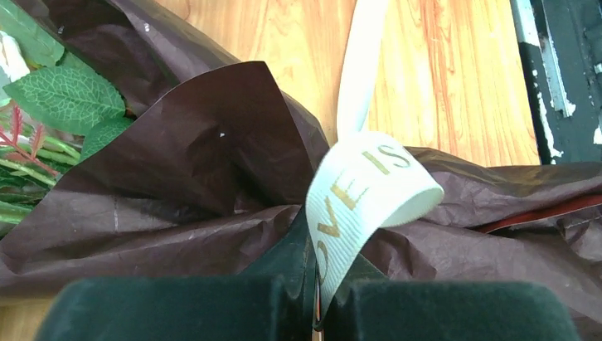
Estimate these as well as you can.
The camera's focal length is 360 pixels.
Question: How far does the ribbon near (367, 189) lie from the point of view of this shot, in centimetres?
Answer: 8

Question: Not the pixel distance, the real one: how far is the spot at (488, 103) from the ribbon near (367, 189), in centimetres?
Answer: 21

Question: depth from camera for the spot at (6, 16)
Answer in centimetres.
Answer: 19

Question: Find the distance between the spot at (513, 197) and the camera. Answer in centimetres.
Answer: 15

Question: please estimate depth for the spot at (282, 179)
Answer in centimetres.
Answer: 16

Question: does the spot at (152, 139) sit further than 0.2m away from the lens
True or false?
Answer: False.

